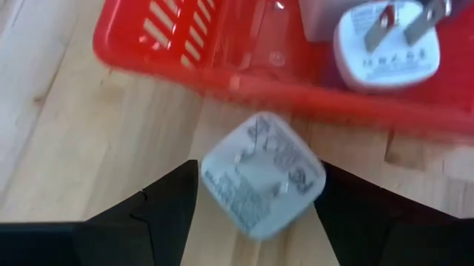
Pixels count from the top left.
Q: How far up or down in the gripper frame must the TCP shift to be aligned with the red basket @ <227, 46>, in meters? Answer in JSON. Count down as positive.
A: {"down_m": -0.052}
Q: What distance lies between the white adapter @ <387, 55> and the tips of the gripper, in meters? Answer in JSON.
A: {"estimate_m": 0.066}
Q: how far left-right is the red basket relative to the hand
(in meters) Answer in JSON. Positive means left.
A: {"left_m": 0.015}
